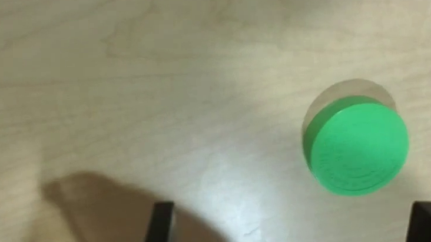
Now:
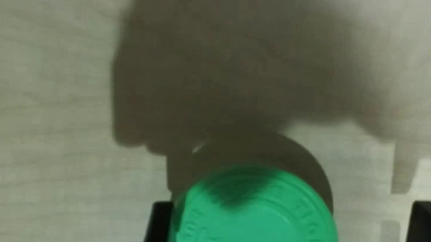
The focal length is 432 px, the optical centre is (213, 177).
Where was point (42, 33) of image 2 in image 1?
[206, 64]
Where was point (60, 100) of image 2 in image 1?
[225, 100]
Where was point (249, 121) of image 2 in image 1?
[339, 77]
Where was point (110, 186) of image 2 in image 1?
[264, 140]
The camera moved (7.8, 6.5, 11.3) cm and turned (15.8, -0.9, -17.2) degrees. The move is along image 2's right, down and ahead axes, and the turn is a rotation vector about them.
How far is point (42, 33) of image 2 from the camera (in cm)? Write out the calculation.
Same point in image 1: (206, 64)
Lens distortion: small
Without the rotation = (206, 64) rotated by (-15.8, 0.9, 17.2) degrees = (228, 188)
Shift in x = 228 − 42 = 186 px
Pixels from centre = 228 − 213 = 15 px
Depth = (focal length × move right − pixels from centre × move ahead) ÷ shift = (432 × 7.8 − 15 × 11.3) ÷ 186 = (3369.6 − 169.5) ÷ 186 = 3200.1 ÷ 186 = 17.2 cm
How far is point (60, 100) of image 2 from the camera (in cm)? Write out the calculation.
Same point in image 1: (225, 100)
Lens distortion: small
Without the rotation = (225, 100) rotated by (-15.8, 0.9, 17.2) degrees = (236, 226)
Shift in x = 236 − 60 = 176 px
Pixels from centre = 236 − 213 = 23 px
Depth = (focal length × move right − pixels from centre × move ahead) ÷ shift = (432 × 7.8 − 23 × 11.3) ÷ 176 = (3369.6 − 259.9) ÷ 176 = 3109.7 ÷ 176 = 17.7 cm
